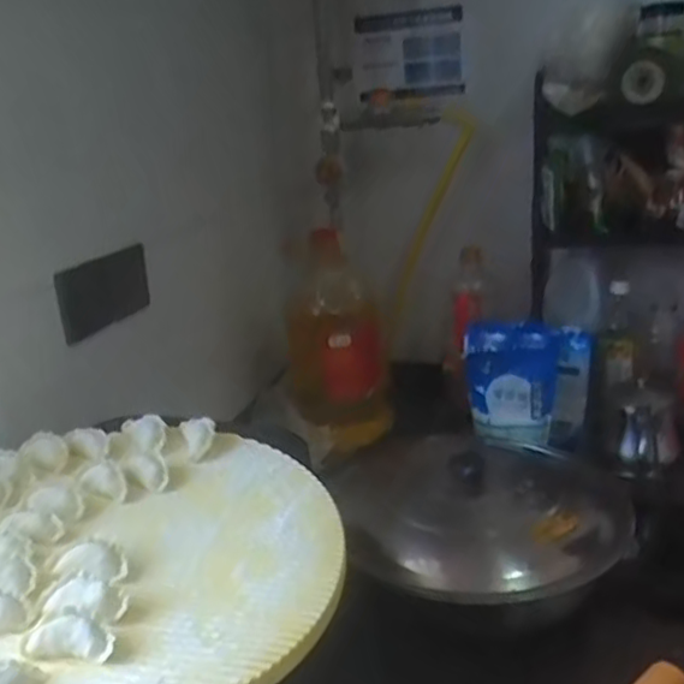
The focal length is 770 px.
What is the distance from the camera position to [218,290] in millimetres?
1314

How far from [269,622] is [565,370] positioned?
0.70 m

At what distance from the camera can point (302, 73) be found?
1350mm

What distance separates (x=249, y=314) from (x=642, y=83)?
0.71 meters

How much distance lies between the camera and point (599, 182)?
134.7cm

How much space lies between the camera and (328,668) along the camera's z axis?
0.75 meters

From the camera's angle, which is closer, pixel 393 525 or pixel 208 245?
pixel 393 525

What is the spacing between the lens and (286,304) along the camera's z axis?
4.230 ft

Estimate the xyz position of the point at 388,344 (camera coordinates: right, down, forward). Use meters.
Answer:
(0.086, 0.004, 1.423)

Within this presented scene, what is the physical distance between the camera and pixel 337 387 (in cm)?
122.9

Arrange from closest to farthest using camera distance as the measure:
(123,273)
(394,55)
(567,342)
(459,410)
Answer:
1. (123,273)
2. (567,342)
3. (459,410)
4. (394,55)

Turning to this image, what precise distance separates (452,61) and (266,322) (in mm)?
567

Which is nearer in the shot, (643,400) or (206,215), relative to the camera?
(643,400)

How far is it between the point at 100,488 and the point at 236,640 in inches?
9.43

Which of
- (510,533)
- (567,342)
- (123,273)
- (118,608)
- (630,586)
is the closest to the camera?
(118,608)

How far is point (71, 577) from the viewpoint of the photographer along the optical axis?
572 mm

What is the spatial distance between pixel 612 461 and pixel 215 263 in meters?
0.70

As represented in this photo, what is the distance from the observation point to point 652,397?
40.69 inches

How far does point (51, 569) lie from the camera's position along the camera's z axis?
0.60 metres

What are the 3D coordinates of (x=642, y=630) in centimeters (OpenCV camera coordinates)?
(35.3, 33.9, 90.6)

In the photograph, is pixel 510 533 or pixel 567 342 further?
pixel 567 342

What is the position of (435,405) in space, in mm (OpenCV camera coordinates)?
(154, 105, 1269)

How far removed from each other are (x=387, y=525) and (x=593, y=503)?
0.792ft
